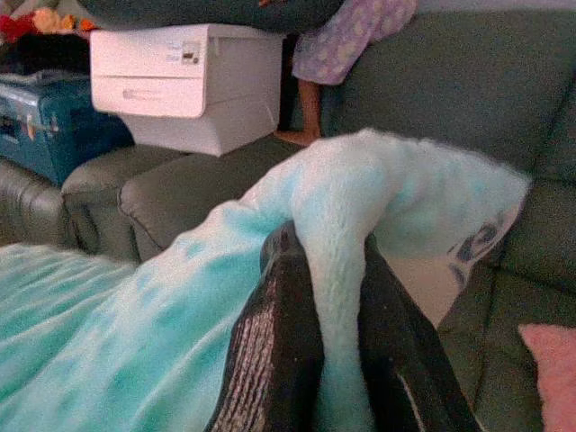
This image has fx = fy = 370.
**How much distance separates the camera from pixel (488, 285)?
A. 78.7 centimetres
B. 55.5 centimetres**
A.

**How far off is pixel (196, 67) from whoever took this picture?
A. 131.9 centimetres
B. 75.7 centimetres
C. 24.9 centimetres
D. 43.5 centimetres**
B.

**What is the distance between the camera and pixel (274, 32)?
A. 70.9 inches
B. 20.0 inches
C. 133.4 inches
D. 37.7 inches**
D.

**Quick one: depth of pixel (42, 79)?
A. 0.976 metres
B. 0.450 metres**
A.

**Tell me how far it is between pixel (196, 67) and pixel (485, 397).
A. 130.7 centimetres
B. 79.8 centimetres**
B.

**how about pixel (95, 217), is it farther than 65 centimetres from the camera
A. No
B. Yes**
B.

